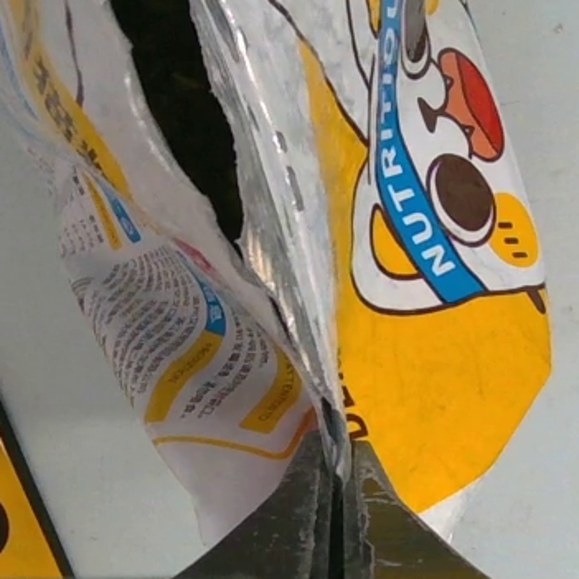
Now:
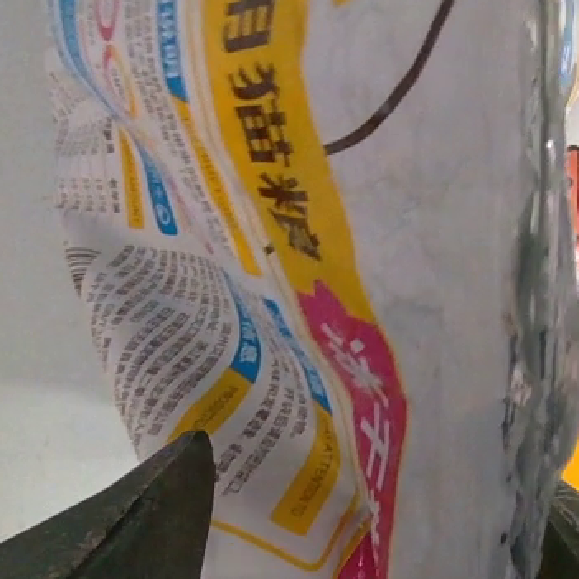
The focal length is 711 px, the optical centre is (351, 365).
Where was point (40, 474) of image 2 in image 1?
[102, 488]
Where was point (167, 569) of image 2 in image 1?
on the gripper
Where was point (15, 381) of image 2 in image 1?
[68, 407]
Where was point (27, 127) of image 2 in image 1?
[42, 179]
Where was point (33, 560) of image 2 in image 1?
on the gripper
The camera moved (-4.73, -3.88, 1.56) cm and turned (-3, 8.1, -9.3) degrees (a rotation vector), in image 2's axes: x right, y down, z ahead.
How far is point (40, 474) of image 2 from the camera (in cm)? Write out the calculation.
Match in image 1: (102, 488)
Lens distortion: small
With the camera's turn undone = (102, 488) rotated by (3, -8.1, 9.3) degrees = (-30, 404)
Shift in x = -30 - 40 = -70 px
Pixels from centre = -30 - 351 = -381 px
Depth = (focal length * move right - pixels from centre * move ahead) / shift = (711 * (-4.73) - (-381) * 1.56) / (-70) = (-3363.03 - (-594.36)) / (-70) = -2768.67 / (-70) = 39.6 cm
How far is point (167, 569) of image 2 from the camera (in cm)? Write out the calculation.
Match in image 1: it moves with the camera, so can't triangulate
Estimated depth: about 11.7 cm
